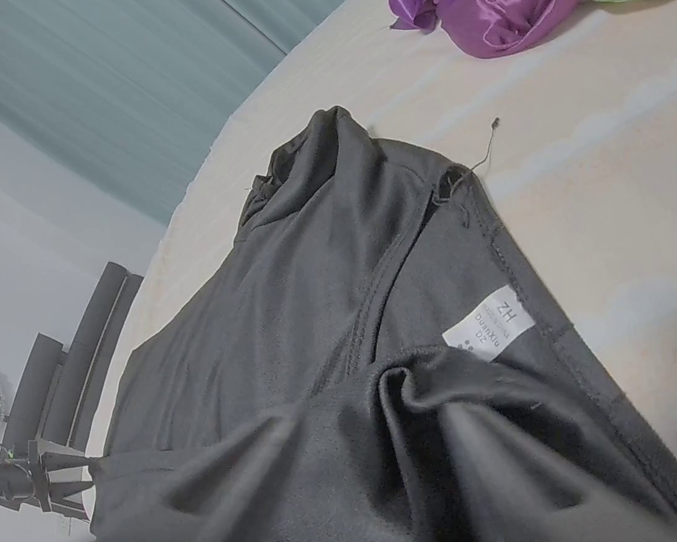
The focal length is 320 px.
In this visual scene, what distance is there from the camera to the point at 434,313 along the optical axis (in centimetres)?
12.8

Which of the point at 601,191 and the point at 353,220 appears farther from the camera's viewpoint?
the point at 353,220

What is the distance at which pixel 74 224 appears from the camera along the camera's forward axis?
189.8cm

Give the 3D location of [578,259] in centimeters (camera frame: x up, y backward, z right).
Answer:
(0.3, -9.5, 8.5)

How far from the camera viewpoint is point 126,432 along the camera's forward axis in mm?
351

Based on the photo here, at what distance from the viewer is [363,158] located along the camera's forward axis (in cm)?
20.2

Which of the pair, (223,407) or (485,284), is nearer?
(485,284)

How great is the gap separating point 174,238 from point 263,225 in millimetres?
562

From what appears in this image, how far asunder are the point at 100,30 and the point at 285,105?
1.682 metres

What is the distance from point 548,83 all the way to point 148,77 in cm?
205.4

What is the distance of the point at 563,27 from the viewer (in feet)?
0.445

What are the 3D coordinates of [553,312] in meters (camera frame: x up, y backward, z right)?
(-0.015, -0.094, 0.072)

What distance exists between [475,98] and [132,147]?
2.354 metres

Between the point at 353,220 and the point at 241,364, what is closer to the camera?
the point at 353,220

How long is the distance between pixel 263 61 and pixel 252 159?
1.276 meters

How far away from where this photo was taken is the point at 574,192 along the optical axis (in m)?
0.104

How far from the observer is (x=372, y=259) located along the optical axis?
0.164 meters

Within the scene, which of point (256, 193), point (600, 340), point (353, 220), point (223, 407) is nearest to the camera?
point (600, 340)

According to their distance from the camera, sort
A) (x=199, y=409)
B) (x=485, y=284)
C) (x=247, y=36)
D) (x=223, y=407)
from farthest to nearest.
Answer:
(x=247, y=36) → (x=199, y=409) → (x=223, y=407) → (x=485, y=284)

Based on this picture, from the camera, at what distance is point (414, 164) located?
0.177m

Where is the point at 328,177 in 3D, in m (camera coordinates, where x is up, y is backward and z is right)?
(0.074, -0.249, -0.008)

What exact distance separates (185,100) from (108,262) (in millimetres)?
1193

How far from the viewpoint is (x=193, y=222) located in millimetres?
642
